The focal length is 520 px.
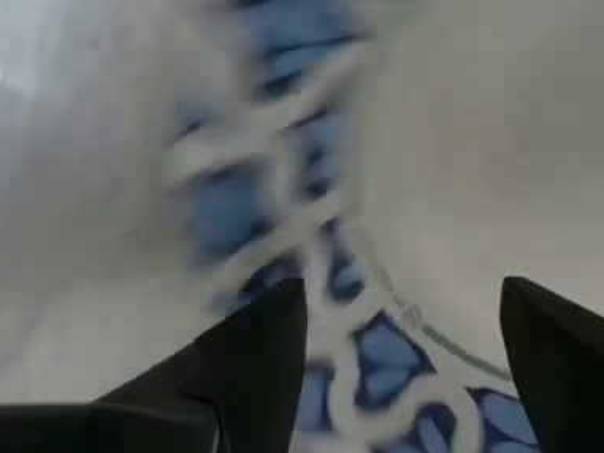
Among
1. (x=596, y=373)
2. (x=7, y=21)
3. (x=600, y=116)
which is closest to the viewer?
(x=596, y=373)

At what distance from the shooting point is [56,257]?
12.9cm

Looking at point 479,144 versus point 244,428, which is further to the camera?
point 479,144

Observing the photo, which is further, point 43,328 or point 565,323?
point 43,328

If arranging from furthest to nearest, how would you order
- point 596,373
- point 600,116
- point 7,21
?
point 600,116 > point 7,21 > point 596,373

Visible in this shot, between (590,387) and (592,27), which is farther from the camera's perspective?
(592,27)

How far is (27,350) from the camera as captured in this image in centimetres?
13.5

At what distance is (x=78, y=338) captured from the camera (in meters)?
0.138

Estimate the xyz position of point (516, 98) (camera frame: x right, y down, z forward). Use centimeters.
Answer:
(5.7, -3.4, 13.1)

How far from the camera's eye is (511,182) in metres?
0.138

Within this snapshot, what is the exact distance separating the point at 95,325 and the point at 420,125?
9.9cm

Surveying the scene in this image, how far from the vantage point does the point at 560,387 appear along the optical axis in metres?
0.077

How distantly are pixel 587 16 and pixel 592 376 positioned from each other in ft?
0.323

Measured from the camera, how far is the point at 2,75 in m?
0.112

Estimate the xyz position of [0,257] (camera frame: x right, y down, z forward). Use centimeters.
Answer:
(-6.9, 0.7, 12.6)

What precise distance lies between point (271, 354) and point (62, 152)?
7.4 cm

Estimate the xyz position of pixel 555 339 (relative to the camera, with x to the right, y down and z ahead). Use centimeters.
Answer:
(4.0, 1.8, 7.8)

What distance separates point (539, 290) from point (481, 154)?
53mm

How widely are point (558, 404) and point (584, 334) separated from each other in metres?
0.013

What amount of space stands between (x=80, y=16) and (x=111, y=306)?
0.070 meters

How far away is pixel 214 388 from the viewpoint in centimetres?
6.4

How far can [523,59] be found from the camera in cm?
12.7

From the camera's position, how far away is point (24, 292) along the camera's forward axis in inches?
5.12
